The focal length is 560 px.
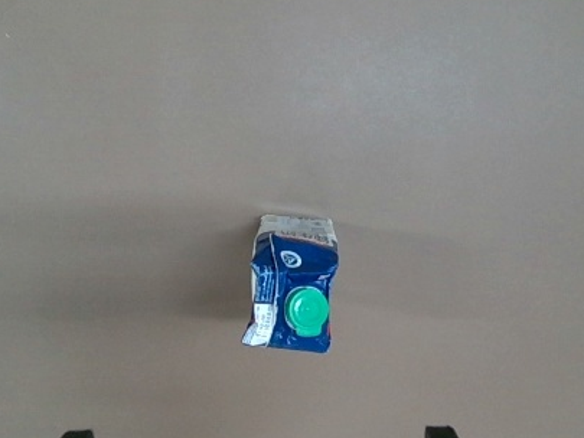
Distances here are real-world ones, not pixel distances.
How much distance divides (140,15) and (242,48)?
0.109 meters

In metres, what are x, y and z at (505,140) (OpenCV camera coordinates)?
(0.225, -0.083, 0.587)

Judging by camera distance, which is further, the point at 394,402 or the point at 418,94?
the point at 394,402

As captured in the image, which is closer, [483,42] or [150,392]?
[483,42]

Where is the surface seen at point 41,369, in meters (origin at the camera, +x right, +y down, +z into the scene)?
(-0.285, 0.172, 0.630)

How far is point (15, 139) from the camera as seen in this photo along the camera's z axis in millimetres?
592

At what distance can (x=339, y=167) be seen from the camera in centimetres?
59.3

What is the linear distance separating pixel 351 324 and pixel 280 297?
9.22 inches

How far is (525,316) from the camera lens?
2.018ft

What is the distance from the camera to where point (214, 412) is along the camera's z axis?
25.01 inches

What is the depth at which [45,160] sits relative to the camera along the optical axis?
1.953ft

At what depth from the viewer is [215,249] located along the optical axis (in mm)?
608

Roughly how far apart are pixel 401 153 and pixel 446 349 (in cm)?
22.6

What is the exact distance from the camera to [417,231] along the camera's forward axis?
0.602 metres

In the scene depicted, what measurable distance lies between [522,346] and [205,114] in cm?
43.3

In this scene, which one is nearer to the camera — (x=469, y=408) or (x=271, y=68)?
(x=271, y=68)

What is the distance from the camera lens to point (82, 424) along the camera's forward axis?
0.639 m

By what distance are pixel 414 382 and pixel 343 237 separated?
18.8cm

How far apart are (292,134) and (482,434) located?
1.336ft

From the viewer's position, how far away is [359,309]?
616 millimetres

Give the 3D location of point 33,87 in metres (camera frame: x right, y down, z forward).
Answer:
(-0.269, -0.137, 0.584)
